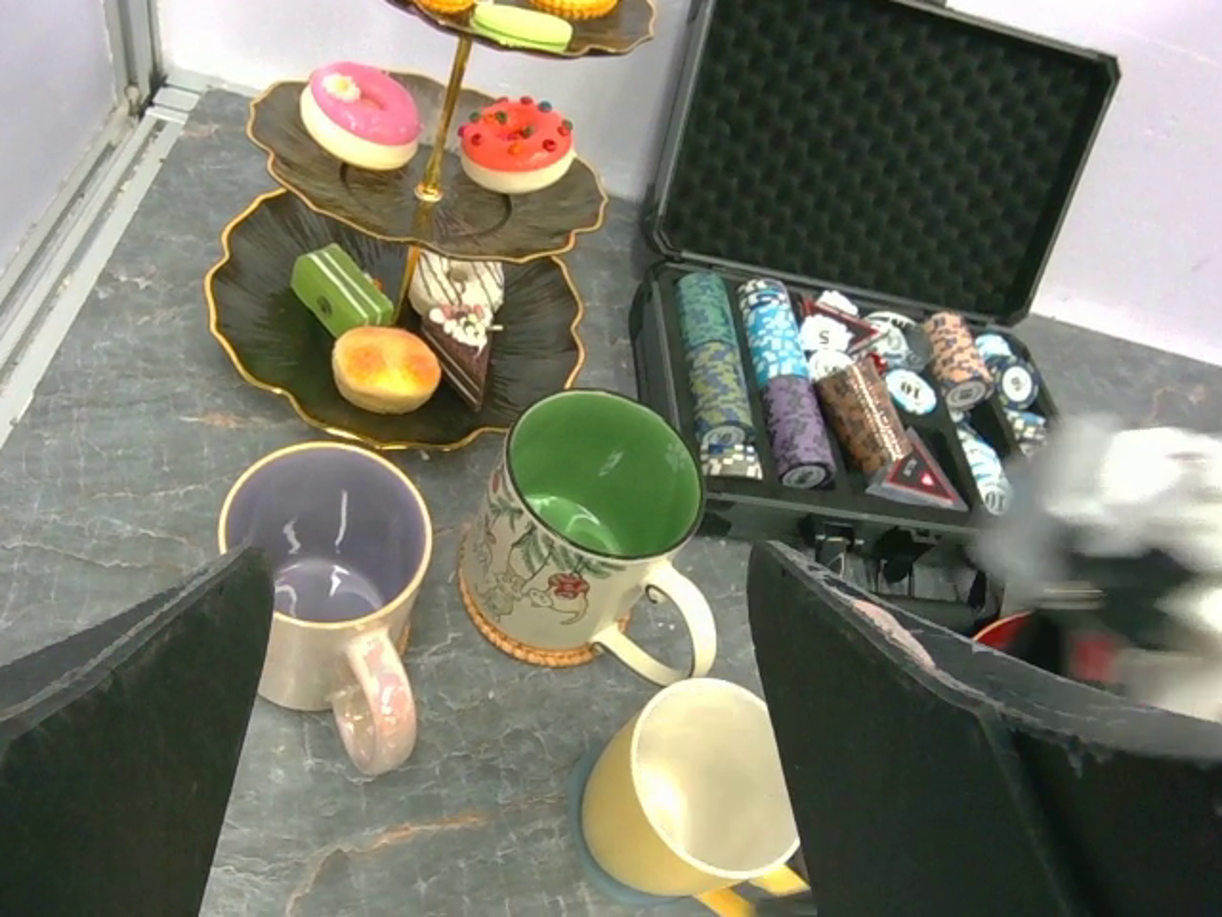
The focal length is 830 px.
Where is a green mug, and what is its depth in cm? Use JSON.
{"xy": [573, 438], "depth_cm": 45.2}
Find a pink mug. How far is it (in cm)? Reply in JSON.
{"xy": [327, 511], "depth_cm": 38.9}
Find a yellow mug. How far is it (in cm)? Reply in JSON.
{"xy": [686, 803], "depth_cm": 39.0}
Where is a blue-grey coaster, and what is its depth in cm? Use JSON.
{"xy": [590, 868], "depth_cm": 40.6}
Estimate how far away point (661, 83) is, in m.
0.663
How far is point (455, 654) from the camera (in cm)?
45.2
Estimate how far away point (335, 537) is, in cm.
41.2
